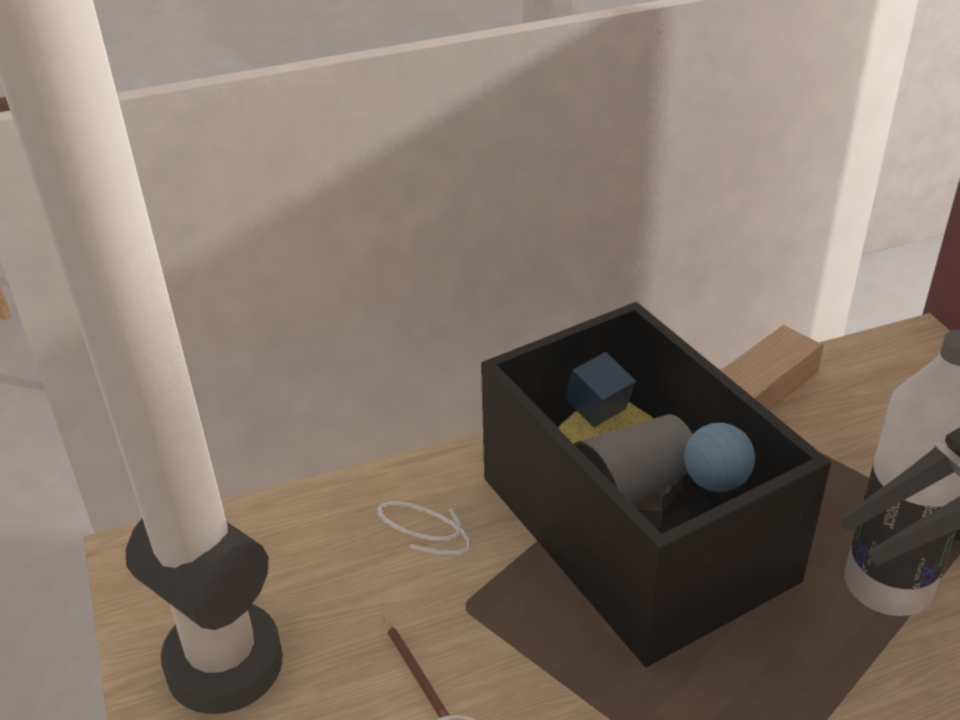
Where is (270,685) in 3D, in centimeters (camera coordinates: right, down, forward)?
(-19.8, 30.7, 108.1)

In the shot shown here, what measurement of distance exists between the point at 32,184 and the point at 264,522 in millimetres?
428

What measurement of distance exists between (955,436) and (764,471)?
30.6cm

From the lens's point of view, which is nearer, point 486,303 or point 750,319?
point 486,303

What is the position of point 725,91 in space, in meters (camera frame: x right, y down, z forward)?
(0.301, -0.329, 1.406)

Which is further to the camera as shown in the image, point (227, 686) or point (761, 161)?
point (761, 161)

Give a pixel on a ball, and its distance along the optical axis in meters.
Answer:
(719, 457), 1.079 meters

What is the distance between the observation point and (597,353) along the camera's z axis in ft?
4.137

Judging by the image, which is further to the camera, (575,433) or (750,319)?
(750,319)

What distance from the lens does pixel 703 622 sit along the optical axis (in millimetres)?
1103

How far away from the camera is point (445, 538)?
122.4cm

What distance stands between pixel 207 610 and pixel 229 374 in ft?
1.550

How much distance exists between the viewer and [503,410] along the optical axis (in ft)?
3.871

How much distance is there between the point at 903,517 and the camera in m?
1.055

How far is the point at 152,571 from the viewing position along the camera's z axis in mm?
983

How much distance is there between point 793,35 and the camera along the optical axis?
1391 mm

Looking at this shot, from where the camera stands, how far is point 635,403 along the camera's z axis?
1322mm

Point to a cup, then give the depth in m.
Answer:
(641, 456), 1.108 m

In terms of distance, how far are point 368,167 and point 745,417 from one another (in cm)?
50.2
